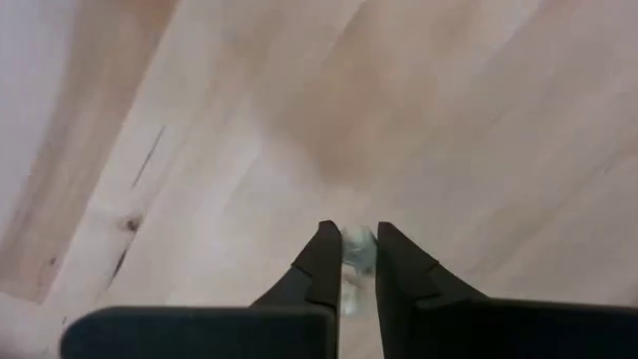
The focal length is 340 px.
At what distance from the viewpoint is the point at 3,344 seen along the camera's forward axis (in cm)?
16.2

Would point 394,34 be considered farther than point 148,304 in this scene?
No

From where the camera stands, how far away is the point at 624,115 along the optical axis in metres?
0.116

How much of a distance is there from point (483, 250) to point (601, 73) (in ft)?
0.255

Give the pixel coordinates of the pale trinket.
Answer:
(354, 242)

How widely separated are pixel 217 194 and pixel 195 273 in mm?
42

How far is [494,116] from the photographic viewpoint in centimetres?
11.5

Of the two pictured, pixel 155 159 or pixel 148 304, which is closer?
pixel 155 159

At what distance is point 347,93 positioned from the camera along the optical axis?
109mm

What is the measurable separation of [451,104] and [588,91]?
47mm

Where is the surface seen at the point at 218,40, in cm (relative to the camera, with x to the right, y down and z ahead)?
(-3.0, -4.1, 10.0)

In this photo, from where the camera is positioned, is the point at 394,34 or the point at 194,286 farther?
the point at 194,286

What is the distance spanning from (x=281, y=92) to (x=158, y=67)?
3.8 cm

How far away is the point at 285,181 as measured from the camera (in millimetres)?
124

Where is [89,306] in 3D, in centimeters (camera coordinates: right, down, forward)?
(-10.3, 5.7, 15.1)

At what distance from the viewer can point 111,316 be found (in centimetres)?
3.5

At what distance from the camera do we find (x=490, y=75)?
4.25 inches

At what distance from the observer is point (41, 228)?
0.130 meters
